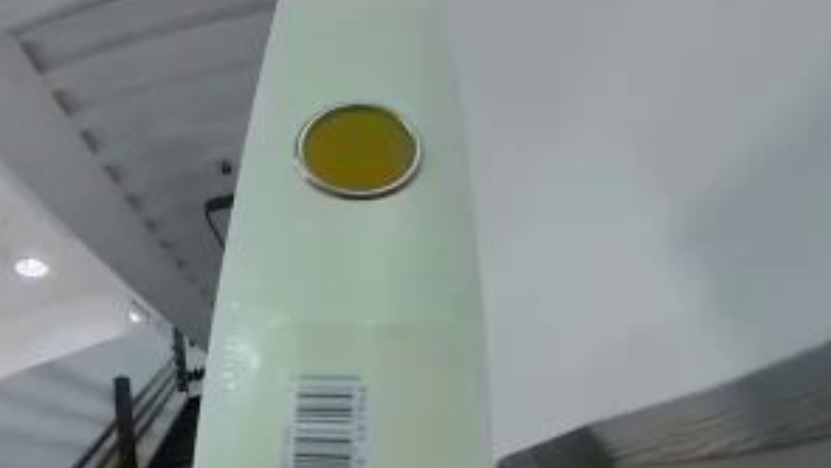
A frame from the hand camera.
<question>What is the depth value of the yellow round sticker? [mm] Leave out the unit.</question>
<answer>101</answer>
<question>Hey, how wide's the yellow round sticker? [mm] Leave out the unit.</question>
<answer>31</answer>
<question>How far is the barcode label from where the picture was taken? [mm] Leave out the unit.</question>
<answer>77</answer>
